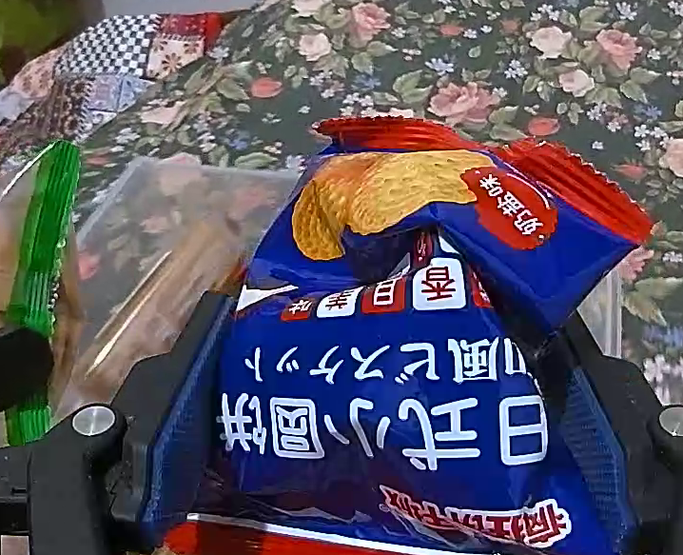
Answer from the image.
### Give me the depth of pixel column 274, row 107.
52.6cm

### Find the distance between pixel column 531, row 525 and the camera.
7.8cm

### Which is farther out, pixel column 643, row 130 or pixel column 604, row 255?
Pixel column 643, row 130

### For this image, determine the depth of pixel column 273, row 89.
53.9cm

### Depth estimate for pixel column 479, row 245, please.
9.1cm

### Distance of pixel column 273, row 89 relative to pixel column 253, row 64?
3.8cm

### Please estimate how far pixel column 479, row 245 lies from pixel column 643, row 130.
42.7cm

